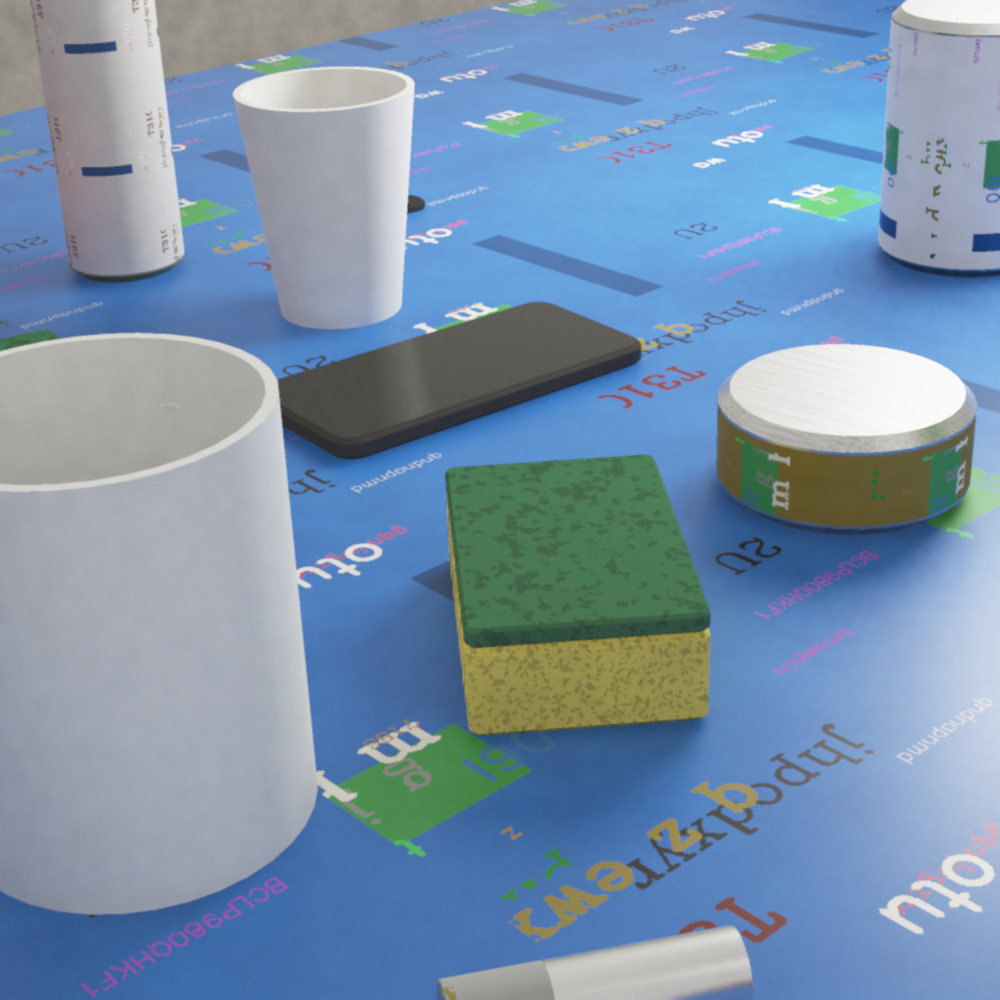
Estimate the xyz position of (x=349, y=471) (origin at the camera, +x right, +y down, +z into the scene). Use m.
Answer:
(-0.053, -0.010, 0.640)

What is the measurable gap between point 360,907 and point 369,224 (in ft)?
1.250

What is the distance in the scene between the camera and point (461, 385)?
0.685 metres

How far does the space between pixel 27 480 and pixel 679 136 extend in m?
0.626

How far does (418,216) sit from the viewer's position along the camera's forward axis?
90.1 cm

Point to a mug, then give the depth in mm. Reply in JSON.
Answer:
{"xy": [146, 624], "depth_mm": 397}

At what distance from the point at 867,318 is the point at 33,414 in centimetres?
40.5

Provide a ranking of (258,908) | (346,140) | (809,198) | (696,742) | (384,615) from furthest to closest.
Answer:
(809,198) > (346,140) > (384,615) > (696,742) > (258,908)

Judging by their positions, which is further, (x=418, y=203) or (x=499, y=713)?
(x=418, y=203)

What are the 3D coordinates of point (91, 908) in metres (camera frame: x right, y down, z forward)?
(-0.096, 0.096, 0.427)

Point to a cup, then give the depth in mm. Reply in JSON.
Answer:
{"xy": [331, 188], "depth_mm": 731}

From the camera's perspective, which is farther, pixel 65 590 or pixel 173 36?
pixel 173 36

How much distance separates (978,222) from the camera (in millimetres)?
779

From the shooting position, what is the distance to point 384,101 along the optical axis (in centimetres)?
72.3

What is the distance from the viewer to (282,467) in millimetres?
423

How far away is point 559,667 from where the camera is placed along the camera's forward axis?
47.9cm

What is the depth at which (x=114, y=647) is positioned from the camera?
396 millimetres

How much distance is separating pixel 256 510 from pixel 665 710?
0.138m

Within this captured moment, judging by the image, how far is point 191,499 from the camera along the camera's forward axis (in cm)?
39.1
